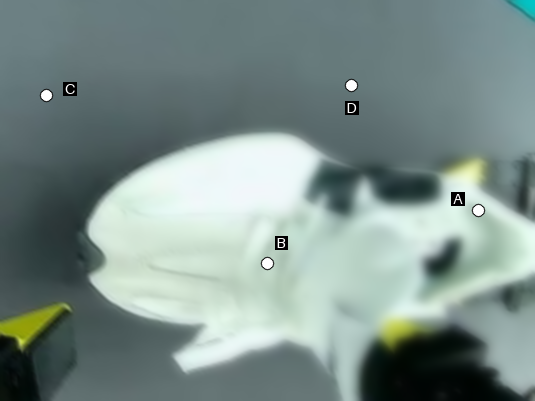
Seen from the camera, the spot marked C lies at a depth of 7.1 in.
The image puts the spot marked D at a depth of 10.0 in.
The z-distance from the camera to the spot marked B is 6.6 in.
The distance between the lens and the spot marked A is 9.2 in.
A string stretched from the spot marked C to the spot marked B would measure 6.1 in.
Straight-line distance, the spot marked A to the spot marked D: 5.1 in.
